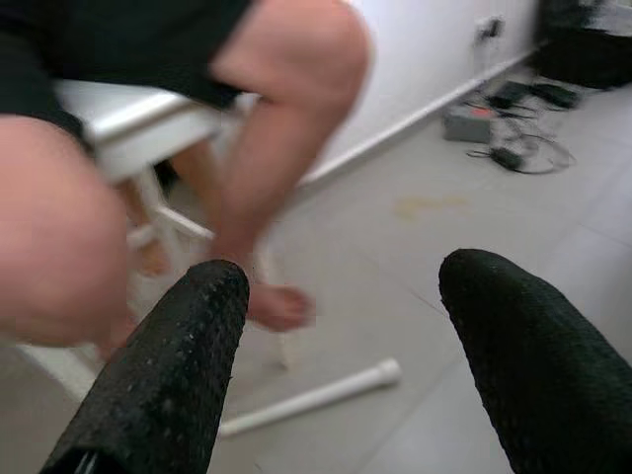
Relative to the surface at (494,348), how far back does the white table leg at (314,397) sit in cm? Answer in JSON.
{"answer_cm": 75.2}
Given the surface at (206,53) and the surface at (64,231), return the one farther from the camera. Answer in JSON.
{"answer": "surface at (206,53)"}
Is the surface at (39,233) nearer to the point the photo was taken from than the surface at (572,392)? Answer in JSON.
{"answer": false}
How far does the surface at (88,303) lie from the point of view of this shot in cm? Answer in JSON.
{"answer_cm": 22.1}
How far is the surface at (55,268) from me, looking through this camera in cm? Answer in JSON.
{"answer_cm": 20.6}
